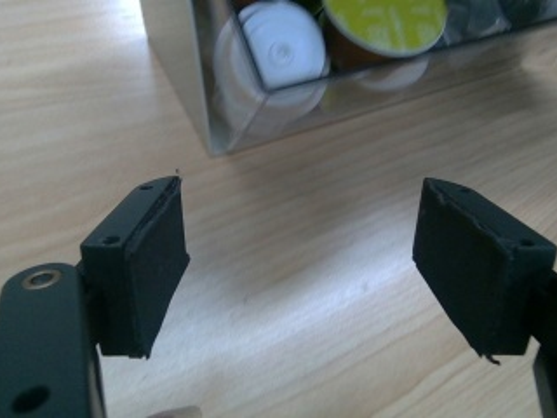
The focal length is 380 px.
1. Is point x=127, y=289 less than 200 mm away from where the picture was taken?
Yep.
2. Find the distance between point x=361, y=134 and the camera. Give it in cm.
23.6 cm.
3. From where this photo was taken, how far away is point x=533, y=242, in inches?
2.8 in.
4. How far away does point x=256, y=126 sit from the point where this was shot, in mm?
179 mm.
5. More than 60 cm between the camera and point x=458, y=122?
Nope.
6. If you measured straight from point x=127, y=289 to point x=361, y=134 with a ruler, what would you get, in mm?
192 mm.
